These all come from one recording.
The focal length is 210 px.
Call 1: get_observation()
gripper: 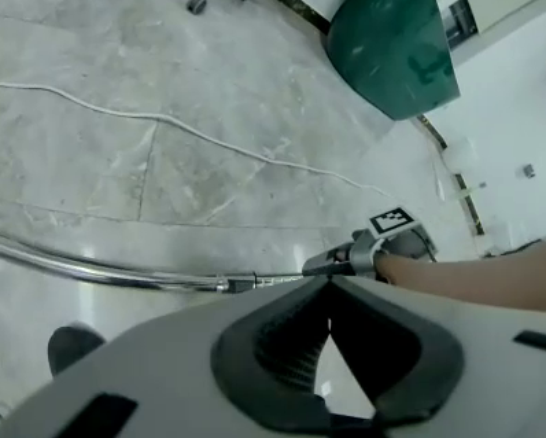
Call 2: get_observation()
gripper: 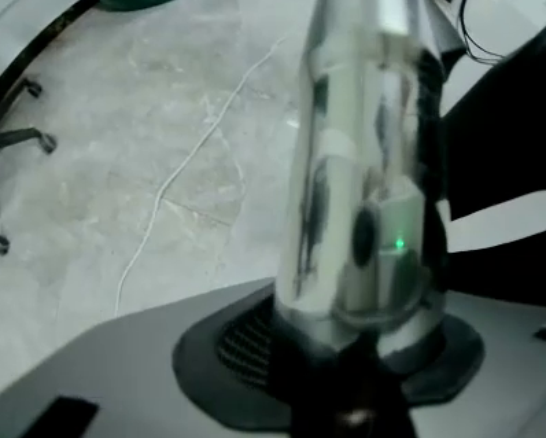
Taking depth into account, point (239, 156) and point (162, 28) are 75.1 centimetres apart.
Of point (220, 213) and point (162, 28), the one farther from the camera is point (162, 28).
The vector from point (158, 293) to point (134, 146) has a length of 39.3 centimetres.
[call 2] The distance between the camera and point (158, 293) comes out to 48.8 centimetres.
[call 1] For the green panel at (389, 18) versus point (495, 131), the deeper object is point (495, 131).
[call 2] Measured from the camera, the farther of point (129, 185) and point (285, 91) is point (285, 91).
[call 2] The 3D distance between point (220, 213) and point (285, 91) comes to 44.2 centimetres.
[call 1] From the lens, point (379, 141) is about 93.9 centimetres away.
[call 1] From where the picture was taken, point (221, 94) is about 47.5 centimetres away.
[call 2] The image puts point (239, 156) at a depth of 55.1 centimetres.
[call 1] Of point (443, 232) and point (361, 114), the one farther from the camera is point (443, 232).
